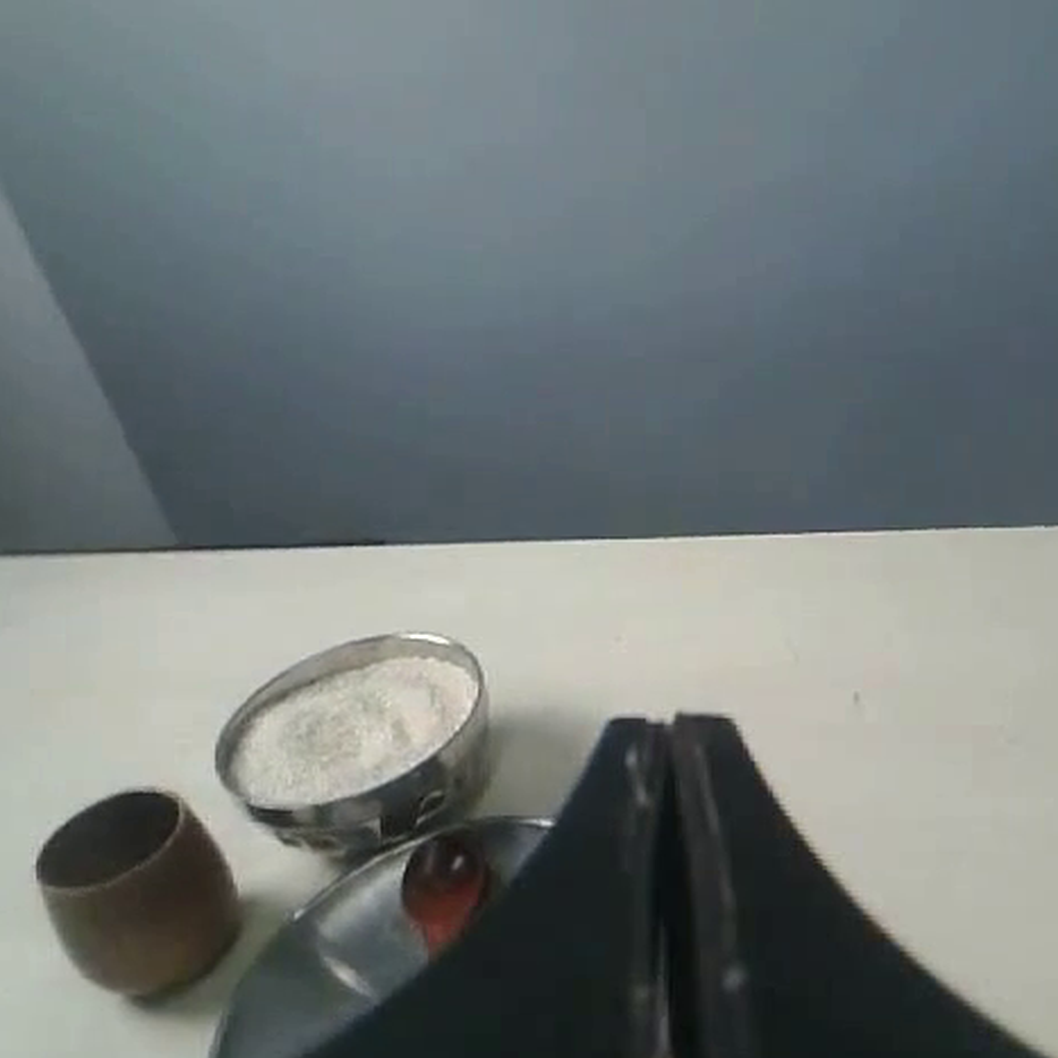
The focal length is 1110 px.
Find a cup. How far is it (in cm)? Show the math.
Pixel: (139, 891)
Opposite edges: (95, 806), (185, 986)
Size in the image = sqrt((185 - 95)^2 + (986 - 806)^2) = 201 px
Real size: about 9.3 cm
Distance = focal length * real size / size in the image = 1110 * 9.3 / 201 = 51.4 cm
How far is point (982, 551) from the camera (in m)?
0.730
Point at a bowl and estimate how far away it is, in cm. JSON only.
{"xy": [354, 735], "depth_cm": 57.9}
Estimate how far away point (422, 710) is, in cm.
58.8
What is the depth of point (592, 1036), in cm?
6.3
